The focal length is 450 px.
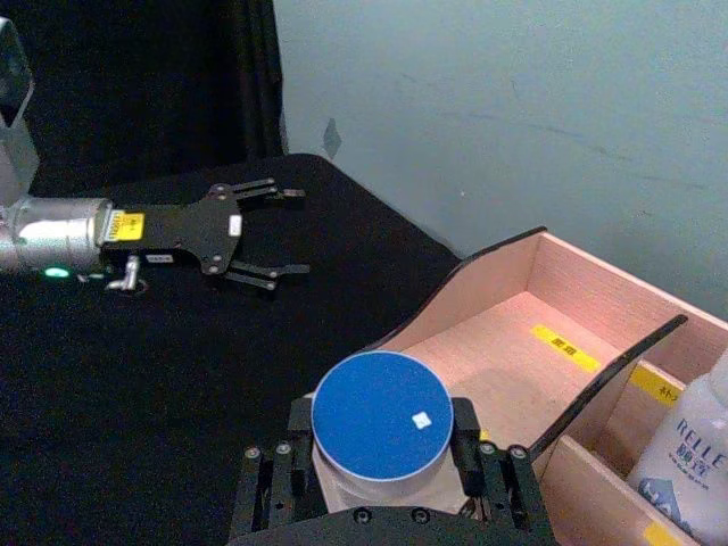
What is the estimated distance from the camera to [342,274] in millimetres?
525

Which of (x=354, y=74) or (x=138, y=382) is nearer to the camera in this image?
(x=138, y=382)

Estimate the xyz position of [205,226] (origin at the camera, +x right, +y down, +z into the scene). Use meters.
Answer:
(-0.118, -0.035, 0.338)

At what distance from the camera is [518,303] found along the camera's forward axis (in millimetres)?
350

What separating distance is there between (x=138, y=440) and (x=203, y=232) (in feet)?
0.55

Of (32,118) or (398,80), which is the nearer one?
(398,80)

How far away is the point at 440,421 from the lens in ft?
0.47

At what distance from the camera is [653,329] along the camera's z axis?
0.28 m

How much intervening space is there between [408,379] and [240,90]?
0.85 metres

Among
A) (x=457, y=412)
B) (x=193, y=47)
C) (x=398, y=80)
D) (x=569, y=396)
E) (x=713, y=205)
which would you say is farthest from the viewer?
(x=193, y=47)

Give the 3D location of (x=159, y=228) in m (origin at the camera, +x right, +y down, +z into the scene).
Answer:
(-0.150, -0.034, 0.332)

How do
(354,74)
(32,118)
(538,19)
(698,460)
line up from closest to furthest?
(698,460)
(538,19)
(354,74)
(32,118)

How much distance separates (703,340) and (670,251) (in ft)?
0.34

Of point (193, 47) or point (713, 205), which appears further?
point (193, 47)

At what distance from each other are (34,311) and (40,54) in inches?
18.46

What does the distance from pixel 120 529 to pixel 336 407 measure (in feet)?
0.78

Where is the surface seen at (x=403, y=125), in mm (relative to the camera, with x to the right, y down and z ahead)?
(56, -195, 590)

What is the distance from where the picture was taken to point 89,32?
2.316 ft

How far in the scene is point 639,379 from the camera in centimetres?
24.3

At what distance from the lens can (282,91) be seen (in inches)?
35.87

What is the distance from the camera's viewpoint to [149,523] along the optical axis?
29.2cm

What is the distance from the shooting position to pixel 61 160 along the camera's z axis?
770mm

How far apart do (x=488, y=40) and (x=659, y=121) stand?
0.18m
